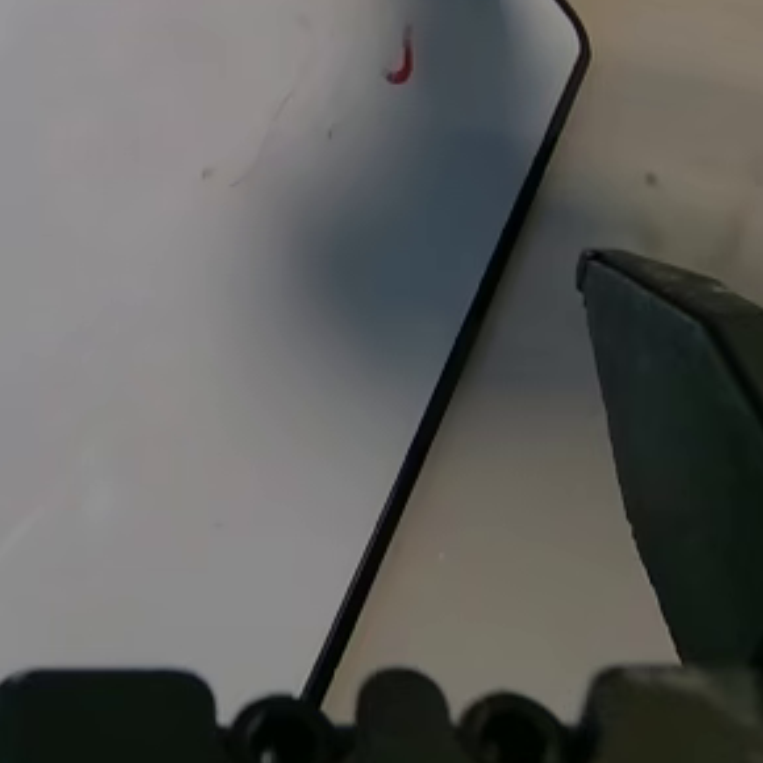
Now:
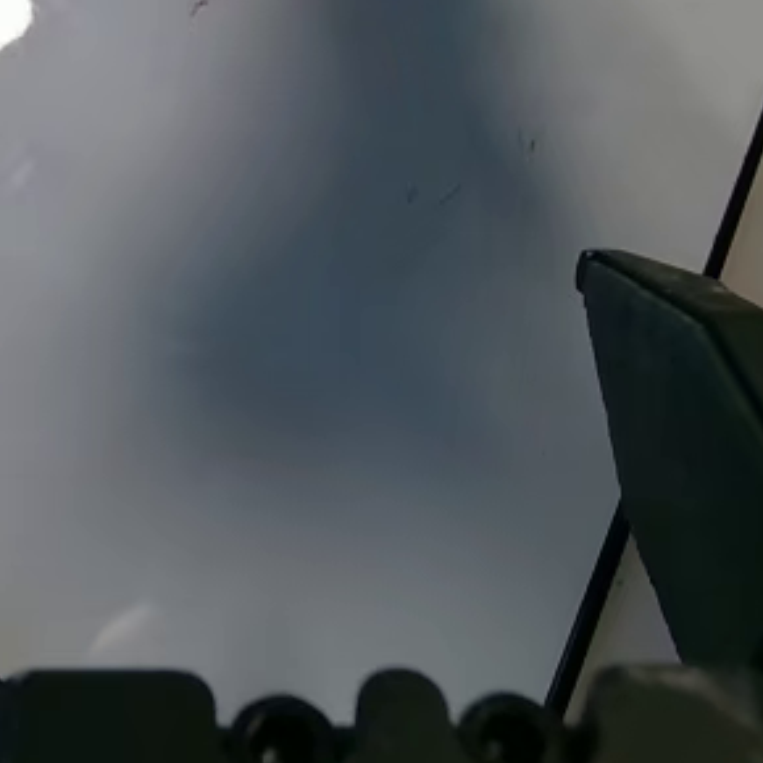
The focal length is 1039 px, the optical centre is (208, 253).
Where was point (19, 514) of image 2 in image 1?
out of view
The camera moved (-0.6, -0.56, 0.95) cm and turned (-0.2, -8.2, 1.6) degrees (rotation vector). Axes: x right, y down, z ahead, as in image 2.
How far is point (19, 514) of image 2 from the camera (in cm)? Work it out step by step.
Match in image 1: out of view, so can't triangulate
Estimated depth ≈ 15.6 cm
